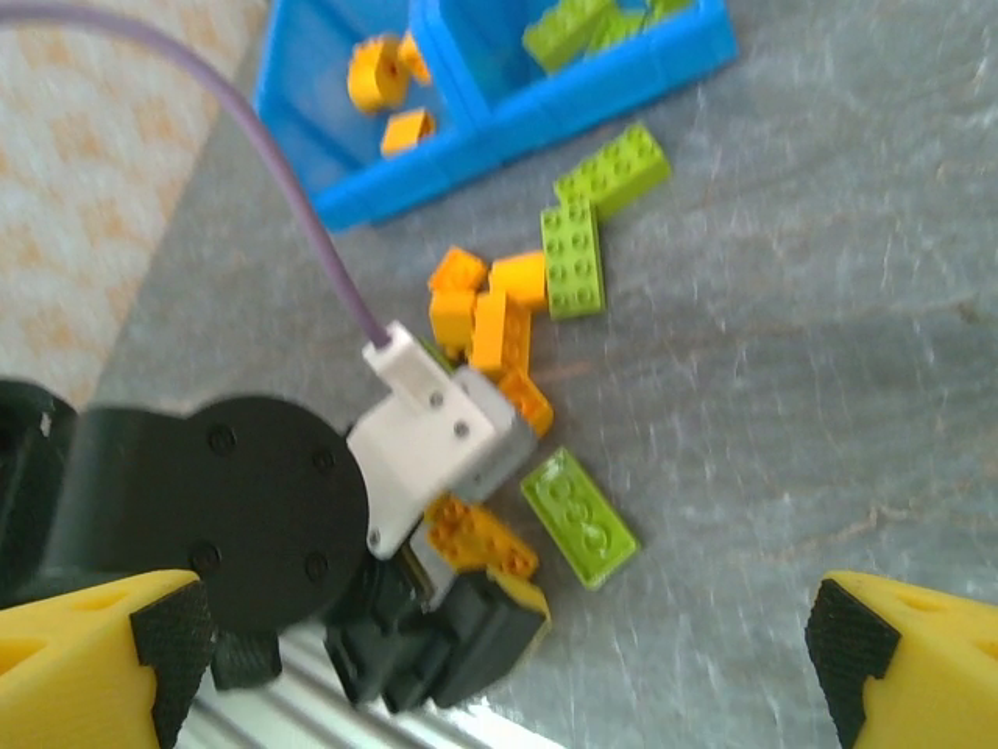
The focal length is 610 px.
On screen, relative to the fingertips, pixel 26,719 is lower.
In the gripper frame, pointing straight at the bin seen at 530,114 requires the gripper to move up.
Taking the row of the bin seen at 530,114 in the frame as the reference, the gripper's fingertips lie below it.
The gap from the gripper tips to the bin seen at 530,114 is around 336mm.
